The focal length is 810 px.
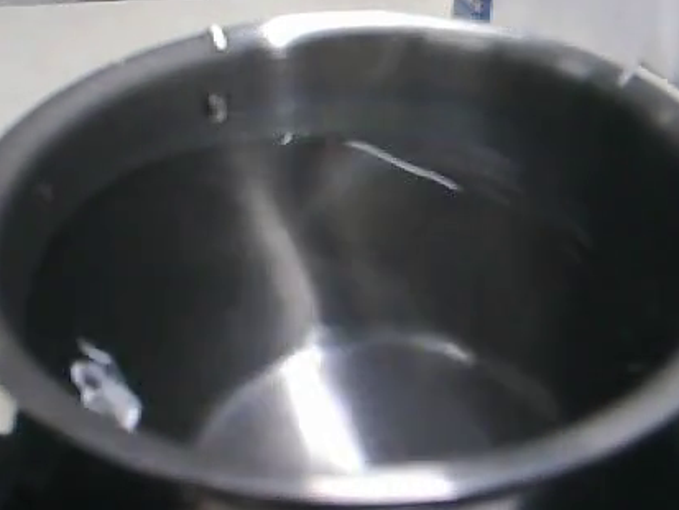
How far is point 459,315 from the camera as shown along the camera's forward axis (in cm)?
14.6

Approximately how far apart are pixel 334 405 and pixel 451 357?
0.90 inches

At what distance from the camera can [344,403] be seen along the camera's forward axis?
0.473 feet

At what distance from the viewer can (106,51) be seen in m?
0.52

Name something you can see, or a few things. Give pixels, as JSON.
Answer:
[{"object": "water", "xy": [360, 395]}]

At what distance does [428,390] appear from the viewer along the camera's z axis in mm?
145

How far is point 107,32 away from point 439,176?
0.46 metres

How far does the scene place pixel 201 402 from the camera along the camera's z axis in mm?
140

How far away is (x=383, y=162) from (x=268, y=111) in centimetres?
2.2

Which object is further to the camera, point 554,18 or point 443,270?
point 554,18

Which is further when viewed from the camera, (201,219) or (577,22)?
(577,22)

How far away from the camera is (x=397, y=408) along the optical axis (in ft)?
0.47

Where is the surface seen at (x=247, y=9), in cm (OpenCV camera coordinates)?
(-6.9, -18.3, 59.9)

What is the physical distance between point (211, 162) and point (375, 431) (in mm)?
54

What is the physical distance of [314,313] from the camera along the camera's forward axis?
0.490 ft

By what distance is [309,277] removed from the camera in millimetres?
147

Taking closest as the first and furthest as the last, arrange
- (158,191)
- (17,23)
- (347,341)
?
(158,191) → (347,341) → (17,23)

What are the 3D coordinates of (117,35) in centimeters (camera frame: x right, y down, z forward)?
(-15.0, -14.8, 54.1)
